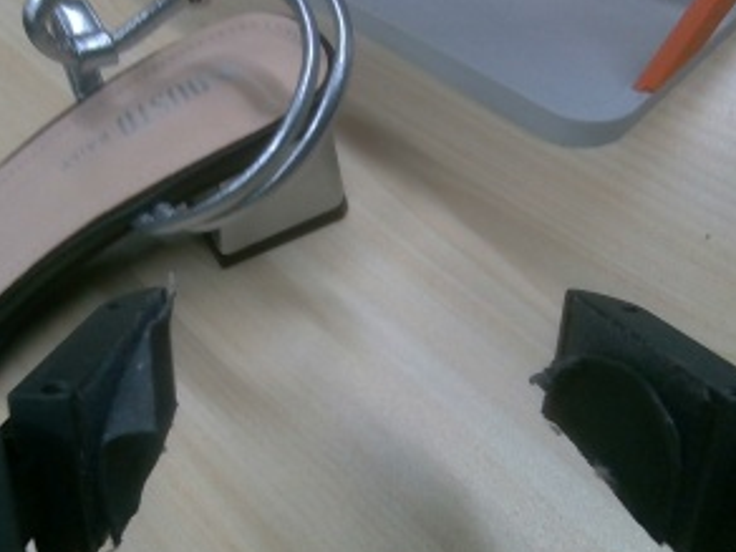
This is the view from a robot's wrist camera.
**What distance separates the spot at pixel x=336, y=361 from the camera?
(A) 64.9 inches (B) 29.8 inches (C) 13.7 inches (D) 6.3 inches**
D

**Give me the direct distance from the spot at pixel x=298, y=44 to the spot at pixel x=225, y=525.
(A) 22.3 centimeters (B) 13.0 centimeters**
B

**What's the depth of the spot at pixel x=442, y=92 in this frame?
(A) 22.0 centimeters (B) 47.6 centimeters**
A

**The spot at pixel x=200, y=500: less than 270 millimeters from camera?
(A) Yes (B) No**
A

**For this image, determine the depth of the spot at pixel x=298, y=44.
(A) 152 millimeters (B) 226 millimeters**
A

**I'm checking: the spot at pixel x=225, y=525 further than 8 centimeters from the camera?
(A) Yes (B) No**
A

